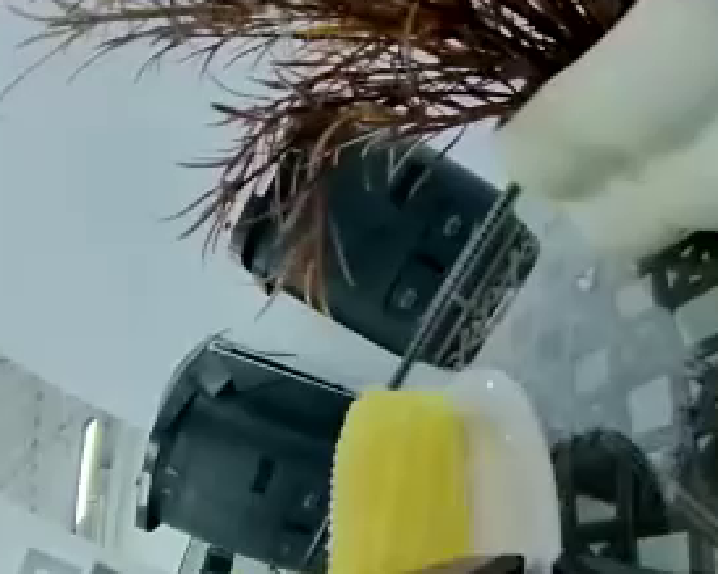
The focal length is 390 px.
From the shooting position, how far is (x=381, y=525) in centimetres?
12.7

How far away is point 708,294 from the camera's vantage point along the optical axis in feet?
0.358

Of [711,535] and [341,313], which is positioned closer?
[711,535]

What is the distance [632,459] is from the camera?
0.106m

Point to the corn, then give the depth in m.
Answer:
[399,483], 0.129 m

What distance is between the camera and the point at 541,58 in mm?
106

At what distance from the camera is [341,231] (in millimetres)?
1105

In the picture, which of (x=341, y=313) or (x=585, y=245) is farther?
(x=341, y=313)

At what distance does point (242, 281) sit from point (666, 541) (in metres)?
1.831

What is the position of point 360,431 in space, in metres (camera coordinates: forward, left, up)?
(0.144, 0.002, -0.051)

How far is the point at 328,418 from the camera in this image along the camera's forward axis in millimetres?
1288

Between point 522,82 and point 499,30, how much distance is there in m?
0.019

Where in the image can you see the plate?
(512, 483)

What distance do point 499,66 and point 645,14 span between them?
0.147 feet

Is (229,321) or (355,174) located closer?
(355,174)

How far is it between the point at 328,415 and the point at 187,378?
1.447 feet

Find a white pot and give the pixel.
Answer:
(651, 132)

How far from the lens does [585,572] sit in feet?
0.213

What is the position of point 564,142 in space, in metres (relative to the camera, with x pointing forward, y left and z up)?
(0.114, -0.060, 0.049)

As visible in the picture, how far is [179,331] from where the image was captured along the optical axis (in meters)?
1.860
